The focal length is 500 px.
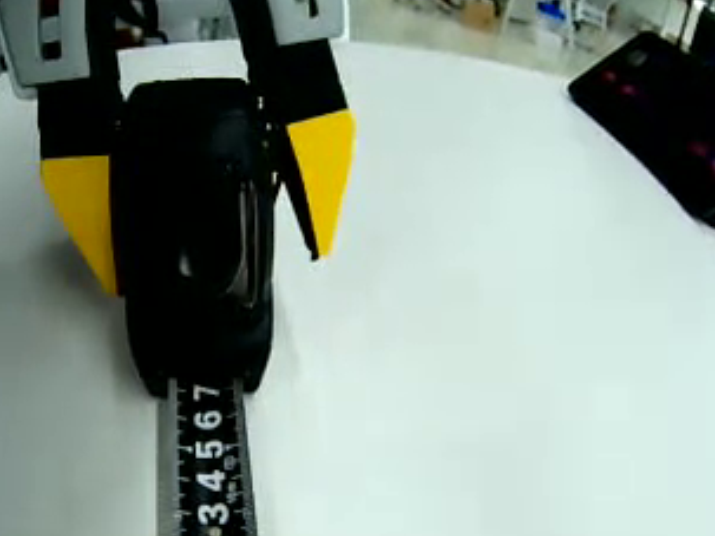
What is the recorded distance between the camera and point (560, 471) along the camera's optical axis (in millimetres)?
163

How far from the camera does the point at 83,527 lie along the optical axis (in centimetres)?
11.3

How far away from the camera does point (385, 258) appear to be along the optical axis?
225mm

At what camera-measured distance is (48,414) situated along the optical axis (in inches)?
5.38

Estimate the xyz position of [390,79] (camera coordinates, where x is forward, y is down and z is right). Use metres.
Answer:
(0.399, -0.157, 0.034)

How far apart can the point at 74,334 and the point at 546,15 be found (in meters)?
4.46

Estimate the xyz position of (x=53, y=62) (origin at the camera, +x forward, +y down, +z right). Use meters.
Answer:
(0.116, -0.063, -0.082)

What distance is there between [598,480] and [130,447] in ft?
0.55

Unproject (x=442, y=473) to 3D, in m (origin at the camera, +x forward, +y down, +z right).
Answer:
(0.153, 0.065, 0.031)

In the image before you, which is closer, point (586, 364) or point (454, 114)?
point (586, 364)

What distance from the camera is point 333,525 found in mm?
133

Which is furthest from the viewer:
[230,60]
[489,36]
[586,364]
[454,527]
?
[489,36]

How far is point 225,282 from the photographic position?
129 mm

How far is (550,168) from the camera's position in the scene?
0.34 meters

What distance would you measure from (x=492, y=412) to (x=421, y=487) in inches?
1.69

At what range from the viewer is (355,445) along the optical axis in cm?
15.5

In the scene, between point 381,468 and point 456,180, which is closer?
point 381,468

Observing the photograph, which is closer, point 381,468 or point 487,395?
point 381,468

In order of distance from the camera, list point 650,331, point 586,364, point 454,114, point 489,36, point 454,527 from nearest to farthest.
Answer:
point 454,527, point 586,364, point 650,331, point 454,114, point 489,36

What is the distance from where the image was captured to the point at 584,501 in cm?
15.5

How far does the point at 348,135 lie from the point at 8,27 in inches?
4.29

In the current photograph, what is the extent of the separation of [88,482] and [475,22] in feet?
13.12

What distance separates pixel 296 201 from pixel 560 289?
0.15m
